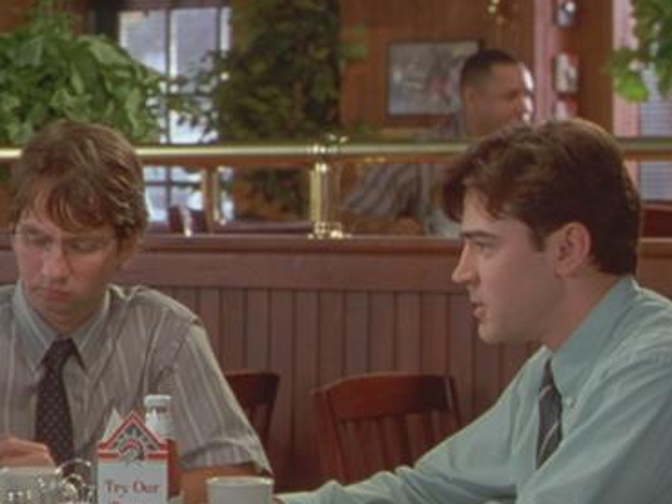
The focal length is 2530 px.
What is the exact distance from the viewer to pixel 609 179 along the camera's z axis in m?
3.22

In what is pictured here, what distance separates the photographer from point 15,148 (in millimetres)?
6232

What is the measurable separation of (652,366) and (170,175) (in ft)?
30.7

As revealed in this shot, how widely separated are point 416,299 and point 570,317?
262 centimetres

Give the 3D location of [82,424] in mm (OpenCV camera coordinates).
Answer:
(-396, 271, 3948)

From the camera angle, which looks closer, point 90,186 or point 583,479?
point 583,479

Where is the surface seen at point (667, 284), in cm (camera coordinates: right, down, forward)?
(71, 7, 555)

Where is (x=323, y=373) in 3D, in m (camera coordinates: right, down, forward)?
(-0.03, 0.29, 6.00)

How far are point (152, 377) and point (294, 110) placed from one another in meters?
7.51

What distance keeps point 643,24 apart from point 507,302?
7.55 metres

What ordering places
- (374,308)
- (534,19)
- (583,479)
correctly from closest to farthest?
(583,479) → (374,308) → (534,19)

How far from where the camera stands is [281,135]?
11.5 m

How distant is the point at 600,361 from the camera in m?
3.17

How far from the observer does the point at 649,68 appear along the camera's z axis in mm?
11079

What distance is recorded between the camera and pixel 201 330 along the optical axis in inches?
163

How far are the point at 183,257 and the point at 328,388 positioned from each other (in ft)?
4.19

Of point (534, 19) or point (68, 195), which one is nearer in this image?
point (68, 195)

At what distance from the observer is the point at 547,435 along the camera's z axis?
3325mm

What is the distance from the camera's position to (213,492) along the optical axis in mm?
3266

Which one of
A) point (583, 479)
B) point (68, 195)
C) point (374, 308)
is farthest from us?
point (374, 308)

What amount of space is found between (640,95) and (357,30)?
4.52 ft

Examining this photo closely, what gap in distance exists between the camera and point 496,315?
10.6ft

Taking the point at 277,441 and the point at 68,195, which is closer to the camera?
the point at 68,195
